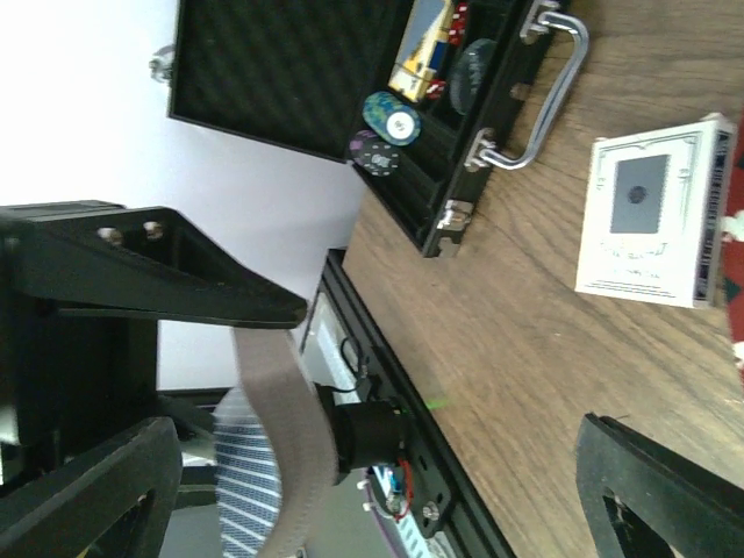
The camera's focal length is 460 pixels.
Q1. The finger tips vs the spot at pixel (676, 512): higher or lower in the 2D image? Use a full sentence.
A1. In the 2D image, the finger tips appear higher than the spot at pixel (676, 512).

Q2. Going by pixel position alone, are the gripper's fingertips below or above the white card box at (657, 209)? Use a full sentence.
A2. In the image, the gripper's fingertips are below the white card box at (657, 209).

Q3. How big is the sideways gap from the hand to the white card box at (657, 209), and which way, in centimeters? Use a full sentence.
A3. Compared with the fingertips, the white card box at (657, 209) sits off to the side by 14.3 cm right.

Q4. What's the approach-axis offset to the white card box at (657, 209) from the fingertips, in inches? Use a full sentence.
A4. The along-axis distance from the fingertips to the white card box at (657, 209) works out to 6.0 in.

